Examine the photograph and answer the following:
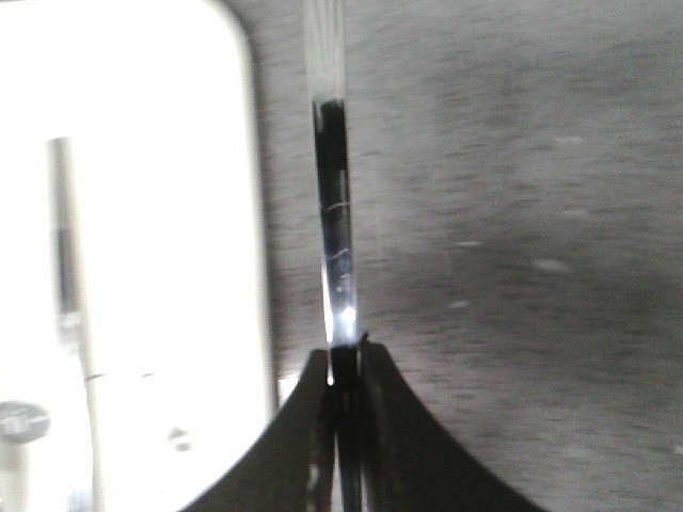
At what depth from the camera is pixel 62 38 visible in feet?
0.750

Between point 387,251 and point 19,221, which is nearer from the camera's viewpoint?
point 387,251

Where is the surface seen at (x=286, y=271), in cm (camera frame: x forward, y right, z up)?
(21.3, -2.1, -1.1)

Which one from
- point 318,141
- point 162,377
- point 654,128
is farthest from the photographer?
point 162,377

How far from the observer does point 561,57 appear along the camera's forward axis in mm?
202

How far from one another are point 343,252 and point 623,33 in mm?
163

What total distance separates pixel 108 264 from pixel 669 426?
0.227m

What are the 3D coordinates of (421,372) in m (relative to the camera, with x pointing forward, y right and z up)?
(0.205, 0.032, -0.050)

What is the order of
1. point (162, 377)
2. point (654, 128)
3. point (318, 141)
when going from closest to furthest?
point (318, 141)
point (654, 128)
point (162, 377)

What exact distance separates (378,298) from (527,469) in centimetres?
8.4

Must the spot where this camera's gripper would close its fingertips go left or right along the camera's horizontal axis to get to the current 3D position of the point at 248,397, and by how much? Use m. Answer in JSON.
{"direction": "left", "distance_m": 0.039}

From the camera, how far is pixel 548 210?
0.201 metres

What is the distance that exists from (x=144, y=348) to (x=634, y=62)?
222 millimetres

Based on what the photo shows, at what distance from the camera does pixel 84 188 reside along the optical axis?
226 millimetres

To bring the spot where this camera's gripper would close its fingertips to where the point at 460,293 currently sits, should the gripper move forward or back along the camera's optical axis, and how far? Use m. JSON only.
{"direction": "forward", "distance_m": 0.087}

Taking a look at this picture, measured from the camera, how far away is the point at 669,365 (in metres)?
0.193

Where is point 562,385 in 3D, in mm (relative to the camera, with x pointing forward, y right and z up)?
(198, 84, -53)

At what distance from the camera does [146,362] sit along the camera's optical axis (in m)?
0.219

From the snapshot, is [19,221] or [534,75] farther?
[19,221]

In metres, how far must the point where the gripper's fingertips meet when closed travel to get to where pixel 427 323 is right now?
0.094

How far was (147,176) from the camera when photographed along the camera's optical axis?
22.2 cm

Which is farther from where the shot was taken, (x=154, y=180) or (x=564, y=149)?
(x=154, y=180)

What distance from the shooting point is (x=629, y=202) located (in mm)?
197

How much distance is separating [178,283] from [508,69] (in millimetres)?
157

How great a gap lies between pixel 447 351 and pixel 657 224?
0.090 meters

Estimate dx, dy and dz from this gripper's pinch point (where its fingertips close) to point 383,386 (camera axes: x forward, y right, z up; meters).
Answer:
(-0.023, 0.005, 0.007)

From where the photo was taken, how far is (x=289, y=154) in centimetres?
21.5
